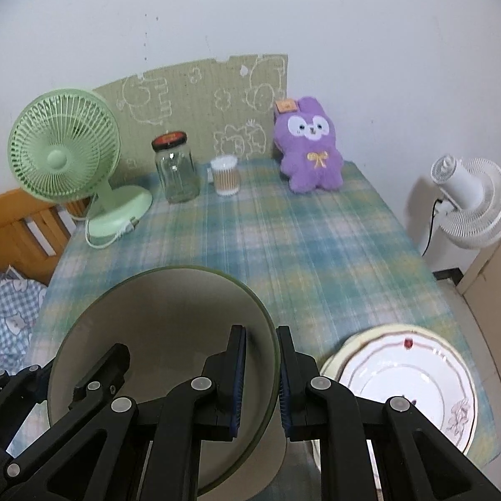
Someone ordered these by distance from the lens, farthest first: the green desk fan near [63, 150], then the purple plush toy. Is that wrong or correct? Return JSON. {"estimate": "wrong"}
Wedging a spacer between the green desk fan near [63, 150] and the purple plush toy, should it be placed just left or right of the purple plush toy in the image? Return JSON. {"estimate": "left"}
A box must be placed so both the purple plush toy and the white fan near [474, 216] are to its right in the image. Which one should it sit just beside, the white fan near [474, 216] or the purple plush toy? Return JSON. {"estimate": "the purple plush toy"}
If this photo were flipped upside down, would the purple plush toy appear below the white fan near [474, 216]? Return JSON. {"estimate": "yes"}
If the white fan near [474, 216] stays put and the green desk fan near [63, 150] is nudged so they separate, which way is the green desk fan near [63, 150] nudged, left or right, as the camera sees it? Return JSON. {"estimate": "left"}
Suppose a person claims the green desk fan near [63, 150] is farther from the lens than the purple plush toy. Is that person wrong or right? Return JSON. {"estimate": "wrong"}
